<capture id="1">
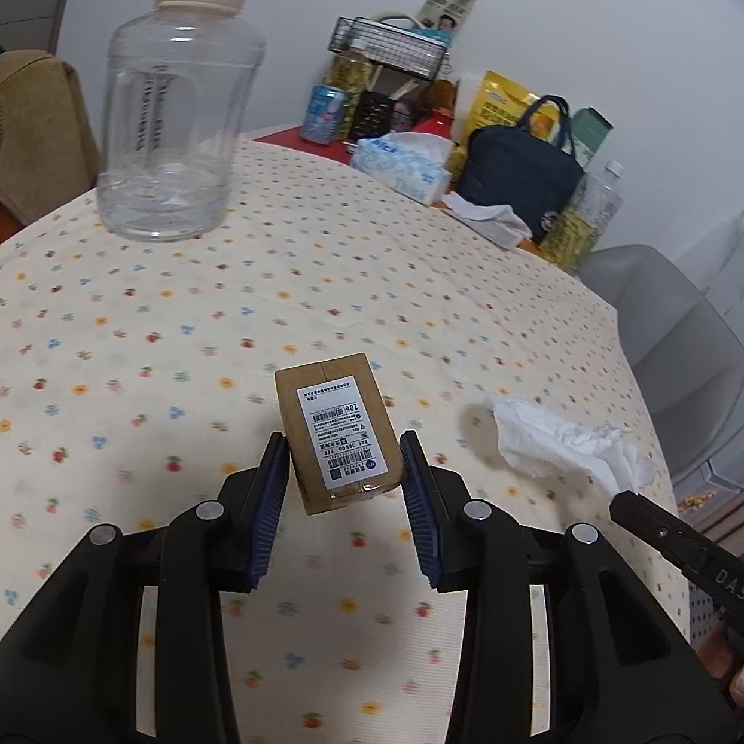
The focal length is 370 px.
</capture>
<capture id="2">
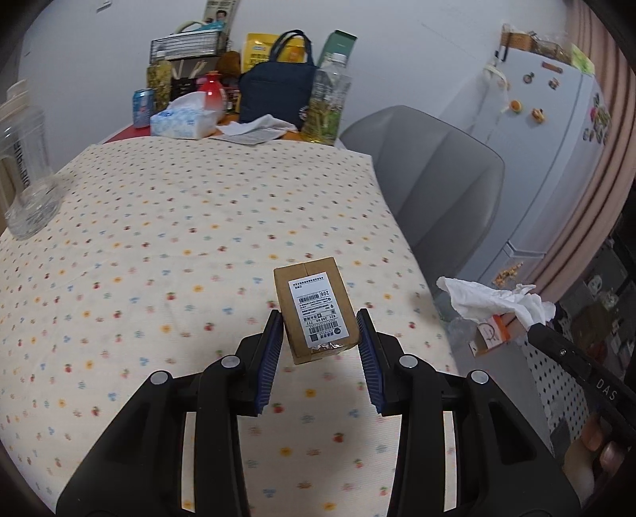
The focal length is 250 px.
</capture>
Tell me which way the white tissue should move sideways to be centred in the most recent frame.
Right
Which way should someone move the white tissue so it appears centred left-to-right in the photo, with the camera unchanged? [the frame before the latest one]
Left
